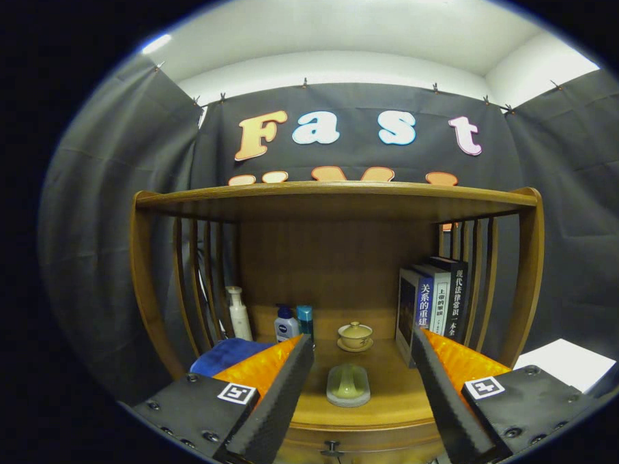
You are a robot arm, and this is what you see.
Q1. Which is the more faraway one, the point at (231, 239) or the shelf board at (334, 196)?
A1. the point at (231, 239)

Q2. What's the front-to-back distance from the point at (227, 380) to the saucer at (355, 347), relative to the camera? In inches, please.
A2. ~14.1 in

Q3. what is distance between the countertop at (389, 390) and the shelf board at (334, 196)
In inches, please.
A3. ~15.0 in

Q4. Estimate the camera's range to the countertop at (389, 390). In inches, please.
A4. ~11.0 in

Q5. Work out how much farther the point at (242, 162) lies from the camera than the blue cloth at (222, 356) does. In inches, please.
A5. ~24.7 in

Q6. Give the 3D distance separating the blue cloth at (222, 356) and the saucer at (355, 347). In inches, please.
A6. ~11.6 in

